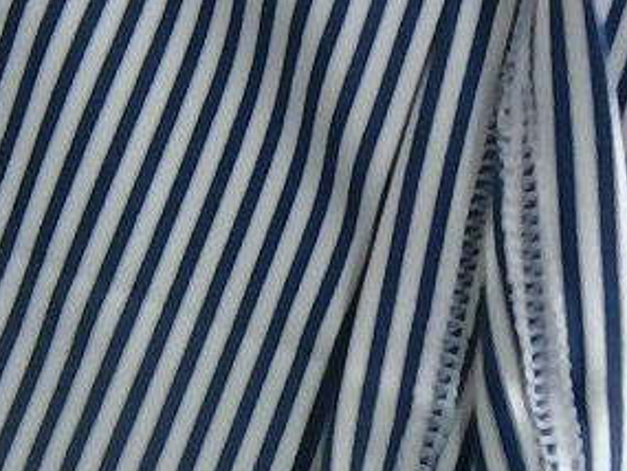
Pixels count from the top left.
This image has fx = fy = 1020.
- What's the distance between the spot at (570, 348) and the spot at (177, 73) in mm?
- 83 mm.
- Depth reading at the spot at (361, 434) in mm?
- 169 mm.
- quick q: the spot at (232, 100) under 110 mm from the cam? Answer yes or no.
- No.
